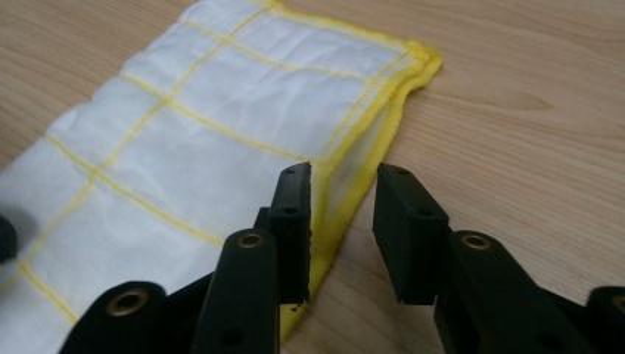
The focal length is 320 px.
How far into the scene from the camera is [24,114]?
0.171 metres

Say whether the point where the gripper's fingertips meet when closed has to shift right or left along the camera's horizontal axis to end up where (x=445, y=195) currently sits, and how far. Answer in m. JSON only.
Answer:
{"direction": "right", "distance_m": 0.046}

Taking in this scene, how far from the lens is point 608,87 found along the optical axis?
0.503ft

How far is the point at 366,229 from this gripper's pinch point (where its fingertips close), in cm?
2.4

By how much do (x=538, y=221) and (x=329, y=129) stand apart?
0.305ft

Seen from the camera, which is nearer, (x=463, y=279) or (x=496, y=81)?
(x=463, y=279)

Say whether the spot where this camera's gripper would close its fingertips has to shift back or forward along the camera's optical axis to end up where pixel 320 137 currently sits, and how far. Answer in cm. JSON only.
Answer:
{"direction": "forward", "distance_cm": 3.6}

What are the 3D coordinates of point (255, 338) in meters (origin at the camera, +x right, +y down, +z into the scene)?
(-0.008, 0.024, 0.047)

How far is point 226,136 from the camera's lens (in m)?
0.153

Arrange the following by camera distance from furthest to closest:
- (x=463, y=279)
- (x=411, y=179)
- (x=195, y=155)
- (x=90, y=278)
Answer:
(x=195, y=155), (x=90, y=278), (x=411, y=179), (x=463, y=279)

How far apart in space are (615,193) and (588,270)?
1.46 inches

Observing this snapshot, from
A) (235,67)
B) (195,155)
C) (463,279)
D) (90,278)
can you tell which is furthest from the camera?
(235,67)

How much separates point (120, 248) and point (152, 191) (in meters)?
0.027

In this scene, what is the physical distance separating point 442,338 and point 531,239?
0.240 feet

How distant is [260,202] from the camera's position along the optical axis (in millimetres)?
134

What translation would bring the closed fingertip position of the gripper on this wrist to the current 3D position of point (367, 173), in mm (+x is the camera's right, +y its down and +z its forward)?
(15, -8, 25)

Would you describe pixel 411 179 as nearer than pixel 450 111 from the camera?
Yes

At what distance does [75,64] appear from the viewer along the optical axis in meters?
0.188

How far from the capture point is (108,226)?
0.442 feet

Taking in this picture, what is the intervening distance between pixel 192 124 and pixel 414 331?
0.132 meters

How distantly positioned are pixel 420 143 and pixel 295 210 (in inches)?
3.52

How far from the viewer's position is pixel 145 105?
0.547ft

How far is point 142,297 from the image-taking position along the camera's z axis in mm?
59

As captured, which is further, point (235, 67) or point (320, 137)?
point (235, 67)

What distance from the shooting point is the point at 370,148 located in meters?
0.142

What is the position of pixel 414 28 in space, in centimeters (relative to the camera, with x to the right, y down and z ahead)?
(5.9, -8.5, 18.3)

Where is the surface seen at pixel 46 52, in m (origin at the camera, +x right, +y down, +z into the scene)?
(-0.163, -0.076, 0.195)
